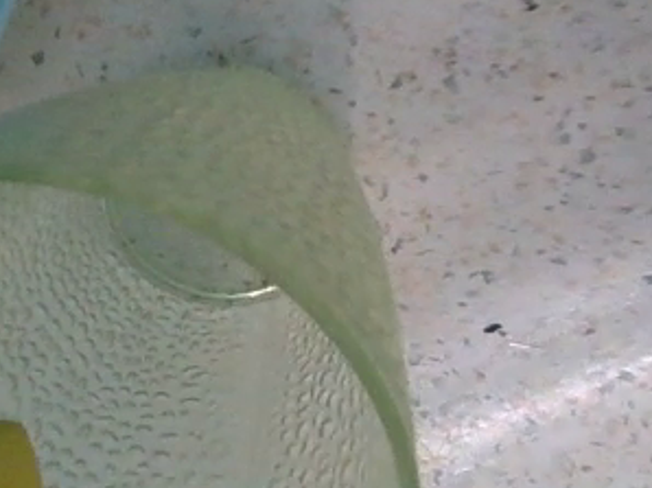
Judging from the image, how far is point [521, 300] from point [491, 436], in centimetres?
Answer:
3.8 centimetres
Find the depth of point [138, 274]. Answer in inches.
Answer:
7.9 inches
